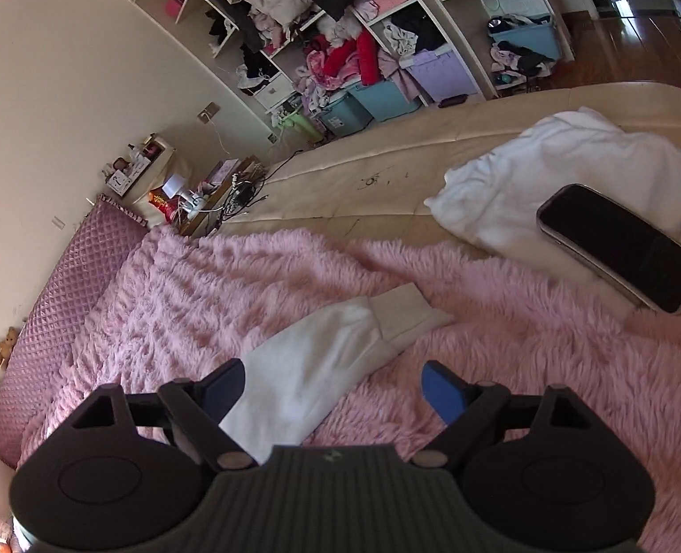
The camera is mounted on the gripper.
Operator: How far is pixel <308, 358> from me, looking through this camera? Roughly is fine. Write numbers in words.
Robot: Twenty-nine centimetres
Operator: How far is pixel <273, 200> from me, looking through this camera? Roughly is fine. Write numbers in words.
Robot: Ninety-one centimetres
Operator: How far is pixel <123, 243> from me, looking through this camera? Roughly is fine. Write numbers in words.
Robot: One hundred sixty centimetres
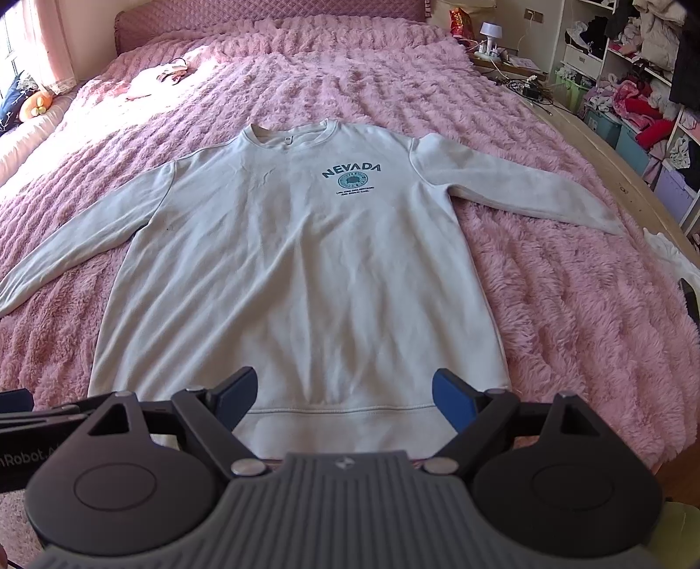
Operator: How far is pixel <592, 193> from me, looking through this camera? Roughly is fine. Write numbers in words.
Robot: Fifty centimetres
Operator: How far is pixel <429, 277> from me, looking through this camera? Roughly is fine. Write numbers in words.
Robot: Thirty-eight centimetres
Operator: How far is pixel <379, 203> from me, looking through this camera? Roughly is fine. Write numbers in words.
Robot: Forty-six centimetres
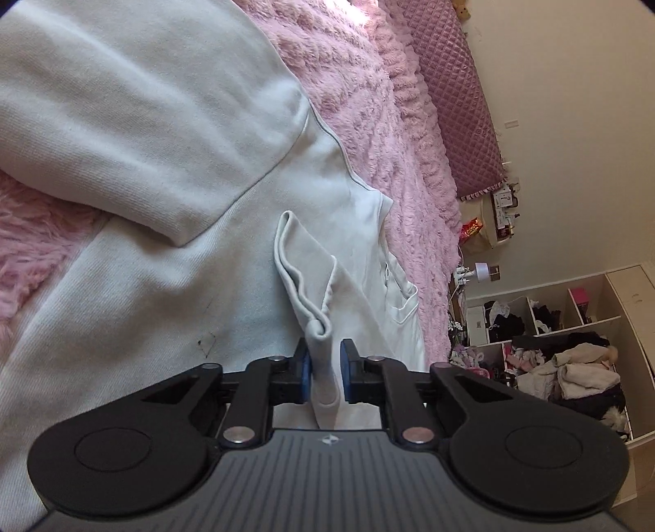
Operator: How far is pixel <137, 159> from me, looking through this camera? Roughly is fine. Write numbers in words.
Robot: Nine centimetres
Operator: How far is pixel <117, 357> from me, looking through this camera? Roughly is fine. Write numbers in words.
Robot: Eight centimetres
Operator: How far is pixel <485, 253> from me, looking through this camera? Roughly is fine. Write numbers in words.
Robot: Two hundred thirty-two centimetres
